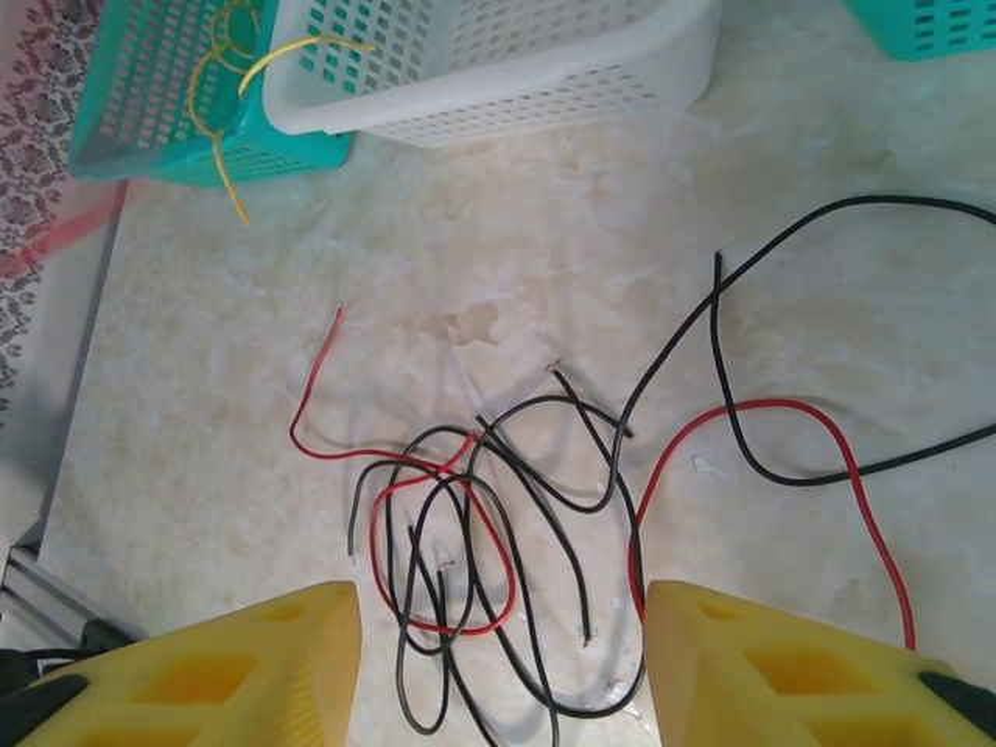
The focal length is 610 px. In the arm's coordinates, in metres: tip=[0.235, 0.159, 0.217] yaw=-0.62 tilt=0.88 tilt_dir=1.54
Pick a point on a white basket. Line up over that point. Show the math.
White basket: at (438, 94)
Going straight down, the gripper lands at: (770, 557)
Gap right in the image ≈ -0.096 m
Gap up in the image ≈ 0.200 m
Image right, in the arm's axes = (cos(yaw), sin(yaw)) = (cos(-0.62), sin(-0.62)) = (0.814, -0.581)
Image up, in the arm's axes = (-sin(yaw), cos(yaw)) = (0.581, 0.814)
Move = gap right × image right + gap up × image up = -0.096 × (0.814, -0.581) + 0.200 × (0.581, 0.814) = (0.038, 0.219) m
New position = tip + move = (0.235, 0.159) + (0.038, 0.219) = (0.273, 0.378) m
Distance to move = √(0.038² + 0.219²) = 0.222 m
Lined up already (within 0.02 m)? 0.222 ≥ 0.02, so no
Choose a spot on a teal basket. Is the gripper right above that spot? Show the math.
Teal basket: at (911, 30)
Going straight down, the gripper lands at: (770, 557)
Gap right in the image ≈ 0.079 m
Gap up in the image ≈ 0.196 m
Image right, in the arm's axes = (cos(yaw), sin(yaw)) = (cos(-0.62), sin(-0.62)) = (0.814, -0.581)
Image up, in the arm's axes = (-sin(yaw), cos(yaw)) = (0.581, 0.814)
Move = gap right × image right + gap up × image up = 0.079 × (0.814, -0.581) + 0.196 × (0.581, 0.814) = (0.178, 0.114) m
New position = tip + move = (0.235, 0.159) + (0.178, 0.114) = (0.413, 0.273) m
Distance to move = √(0.178² + 0.114²) = 0.211 m
Lined up (within 0.02 m)? 0.211 ≥ 0.02, so no
